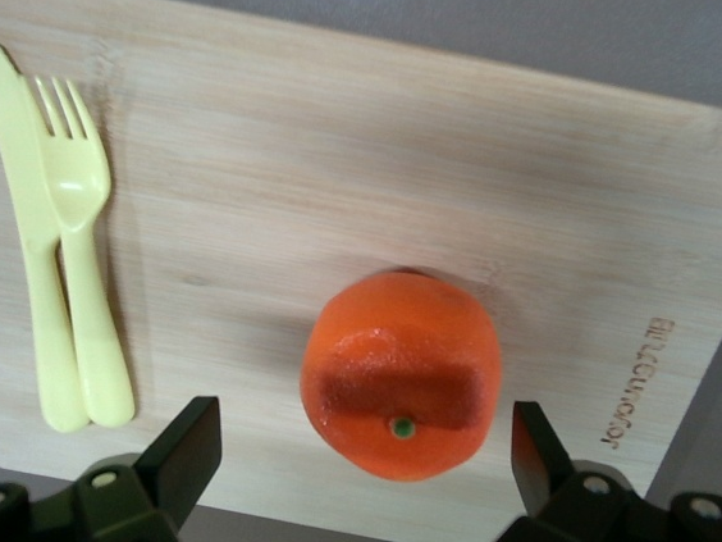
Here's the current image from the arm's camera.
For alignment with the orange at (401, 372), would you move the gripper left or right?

My answer: right.

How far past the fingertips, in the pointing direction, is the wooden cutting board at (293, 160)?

34 mm in the pointing direction.

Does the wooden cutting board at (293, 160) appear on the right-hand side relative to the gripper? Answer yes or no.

No.

